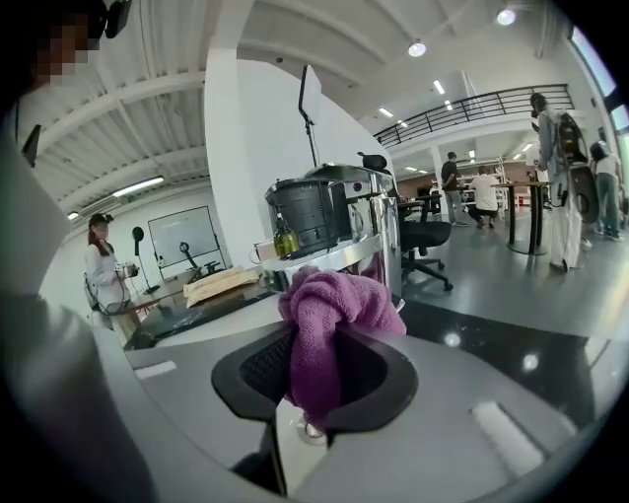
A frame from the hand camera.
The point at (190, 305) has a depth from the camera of 30.9 centimeters.
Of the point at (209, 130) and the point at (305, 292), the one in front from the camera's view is the point at (305, 292).
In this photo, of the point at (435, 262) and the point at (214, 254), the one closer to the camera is the point at (435, 262).
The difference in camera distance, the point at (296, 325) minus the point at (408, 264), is -103.2 centimeters.
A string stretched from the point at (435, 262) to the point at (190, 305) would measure 165.1 centimeters.
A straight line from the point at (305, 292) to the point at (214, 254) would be 322.2 centimeters long.
